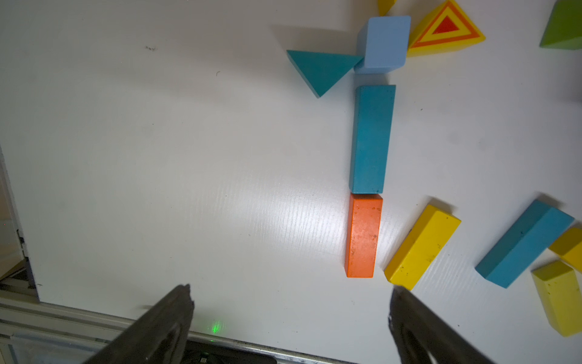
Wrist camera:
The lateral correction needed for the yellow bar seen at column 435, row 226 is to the right.
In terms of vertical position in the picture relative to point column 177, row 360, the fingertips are further up.
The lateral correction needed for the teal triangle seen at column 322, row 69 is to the right.
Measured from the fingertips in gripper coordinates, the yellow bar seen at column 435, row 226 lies 5.7in right, 1.7in down and 3.9in forward.
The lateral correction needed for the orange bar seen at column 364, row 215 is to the right.
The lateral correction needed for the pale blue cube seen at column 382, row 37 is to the right.
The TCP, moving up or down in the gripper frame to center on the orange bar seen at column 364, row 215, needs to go 1.3in down.
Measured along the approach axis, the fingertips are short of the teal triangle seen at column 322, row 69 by 4.3in.
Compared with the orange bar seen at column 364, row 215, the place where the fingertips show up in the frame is lower.
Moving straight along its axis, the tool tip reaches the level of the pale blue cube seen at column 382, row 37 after 4.3in.
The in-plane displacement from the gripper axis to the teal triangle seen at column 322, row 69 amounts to 0.9in right and 3.5in up.
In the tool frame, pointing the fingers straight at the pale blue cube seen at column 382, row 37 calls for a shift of 2.6in right and 4.3in up.
